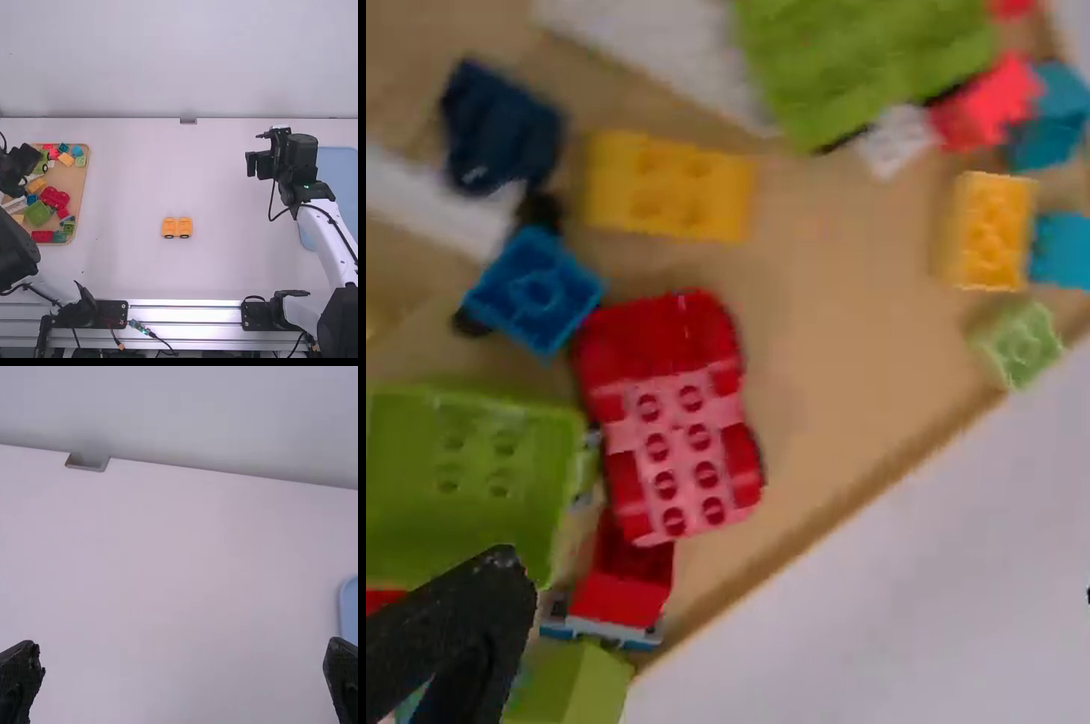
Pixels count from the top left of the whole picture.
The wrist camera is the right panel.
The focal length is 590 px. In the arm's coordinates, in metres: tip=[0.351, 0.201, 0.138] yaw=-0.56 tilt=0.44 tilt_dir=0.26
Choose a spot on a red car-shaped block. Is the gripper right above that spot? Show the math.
Red car-shaped block: pixel (675, 416)
Going straight down, the gripper lands at: (697, 413)
Offset right in the picture: about -0.008 m
Offset up in the picture: about -0.001 m
Picture right, in the arm's axes = (cos(yaw), sin(yaw)) = (cos(-0.56), sin(-0.56)) = (0.847, -0.531)
Picture up, in the arm's axes = (-sin(yaw), cos(yaw)) = (0.531, 0.847)
Move = offset right * picture right + offset up * picture up = -0.008 * (0.847, -0.531) + (-0.001) * (0.531, 0.847) = (-0.007, 0.003) m
Goal = tip + move = (0.351, 0.201) + (-0.007, 0.003) = (0.344, 0.204) m
Length of the move = sqrt((-0.007)^2 + 0.003^2) = 0.008 m
Lined up (within 0.02 m)? 0.008 < 0.02, so yes
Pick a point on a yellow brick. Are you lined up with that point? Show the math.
Yellow brick: pixel (668, 183)
Going straight down, the gripper lands at: (697, 413)
Offset right in the picture: about -0.008 m
Offset up in the picture: about 0.084 m
Picture right, in the arm's axes = (cos(yaw), sin(yaw)) = (cos(-0.56), sin(-0.56)) = (0.847, -0.531)
Picture up, in the arm's axes = (-sin(yaw), cos(yaw)) = (0.531, 0.847)
Move = offset right * picture right + offset up * picture up = -0.008 * (0.847, -0.531) + 0.084 * (0.531, 0.847) = (0.038, 0.075) m
Goal = tip + move = (0.351, 0.201) + (0.038, 0.075) = (0.389, 0.276) m
Length of the move = sqrt(0.038^2 + 0.075^2) = 0.084 m
Lined up (within 0.02 m)? 0.084 >= 0.02, so no
